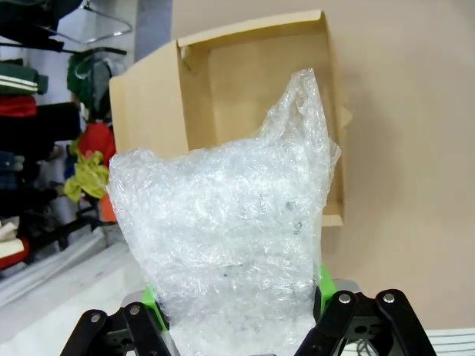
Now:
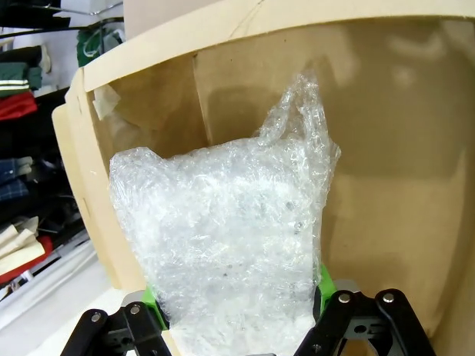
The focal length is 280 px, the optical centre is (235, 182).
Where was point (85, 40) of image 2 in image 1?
[76, 64]
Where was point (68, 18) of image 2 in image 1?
[62, 43]
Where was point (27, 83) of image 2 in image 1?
[36, 86]
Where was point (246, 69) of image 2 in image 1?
[234, 55]
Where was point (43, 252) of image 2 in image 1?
[22, 249]
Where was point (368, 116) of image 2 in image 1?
[284, 71]
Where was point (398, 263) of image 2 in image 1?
hidden
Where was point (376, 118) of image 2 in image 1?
[287, 71]
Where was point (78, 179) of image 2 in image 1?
[124, 118]
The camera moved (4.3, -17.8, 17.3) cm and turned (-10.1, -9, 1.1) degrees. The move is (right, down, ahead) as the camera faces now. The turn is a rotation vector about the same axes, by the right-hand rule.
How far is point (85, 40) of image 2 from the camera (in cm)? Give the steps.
In image 1: (76, 64)
Lens distortion: too large to triangulate
Estimated depth ≈ 114.7 cm
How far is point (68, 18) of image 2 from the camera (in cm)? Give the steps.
In image 1: (62, 43)
Lens distortion: too large to triangulate
Estimated depth ≈ 117.9 cm
